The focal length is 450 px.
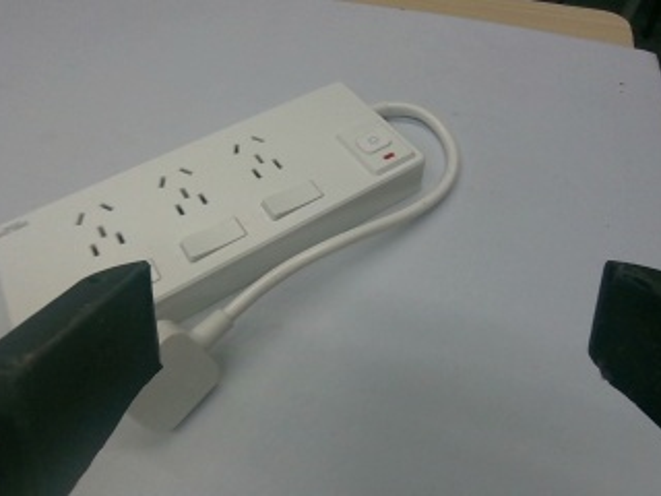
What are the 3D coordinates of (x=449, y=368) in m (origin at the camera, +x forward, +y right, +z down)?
(0.204, 0.054, 0.055)

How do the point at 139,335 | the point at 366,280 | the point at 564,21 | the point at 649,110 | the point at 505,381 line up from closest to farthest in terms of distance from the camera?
1. the point at 139,335
2. the point at 505,381
3. the point at 366,280
4. the point at 649,110
5. the point at 564,21

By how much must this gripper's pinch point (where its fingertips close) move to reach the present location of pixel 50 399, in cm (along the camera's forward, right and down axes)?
(-5.1, -4.7, 1.5)

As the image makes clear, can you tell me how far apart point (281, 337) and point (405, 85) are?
0.21 meters

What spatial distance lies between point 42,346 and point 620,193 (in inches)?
11.58

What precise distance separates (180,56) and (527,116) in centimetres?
26.0

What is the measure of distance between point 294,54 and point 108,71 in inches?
5.55

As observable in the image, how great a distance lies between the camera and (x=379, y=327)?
0.21 m

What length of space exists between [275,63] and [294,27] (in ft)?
0.17

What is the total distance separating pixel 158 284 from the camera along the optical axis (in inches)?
7.94

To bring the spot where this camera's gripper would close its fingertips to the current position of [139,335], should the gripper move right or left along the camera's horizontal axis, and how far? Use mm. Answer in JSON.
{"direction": "left", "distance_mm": 43}

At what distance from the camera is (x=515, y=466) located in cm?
18.0

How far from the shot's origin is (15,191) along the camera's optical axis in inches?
10.56

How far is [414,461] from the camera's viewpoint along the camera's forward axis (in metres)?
0.18

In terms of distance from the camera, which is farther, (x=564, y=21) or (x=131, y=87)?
(x=564, y=21)

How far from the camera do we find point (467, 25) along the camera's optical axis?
14.38 inches

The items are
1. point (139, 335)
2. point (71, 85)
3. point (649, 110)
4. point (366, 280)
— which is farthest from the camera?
point (71, 85)

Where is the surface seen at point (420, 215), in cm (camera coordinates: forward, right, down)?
(25.4, 5.1, -1.8)

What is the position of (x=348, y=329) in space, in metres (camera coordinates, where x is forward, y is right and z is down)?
(0.215, 0.008, 0.039)

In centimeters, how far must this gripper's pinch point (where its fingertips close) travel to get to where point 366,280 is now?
11.9

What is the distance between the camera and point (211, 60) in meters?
0.34

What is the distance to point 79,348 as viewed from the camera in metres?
0.07

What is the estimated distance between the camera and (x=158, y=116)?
0.31 meters

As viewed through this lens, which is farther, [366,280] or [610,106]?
[610,106]

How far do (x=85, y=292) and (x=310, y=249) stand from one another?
0.14 metres

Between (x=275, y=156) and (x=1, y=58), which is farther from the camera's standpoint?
(x=1, y=58)

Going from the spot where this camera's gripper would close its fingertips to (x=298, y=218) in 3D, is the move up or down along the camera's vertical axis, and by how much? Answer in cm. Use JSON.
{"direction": "up", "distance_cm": 2.1}
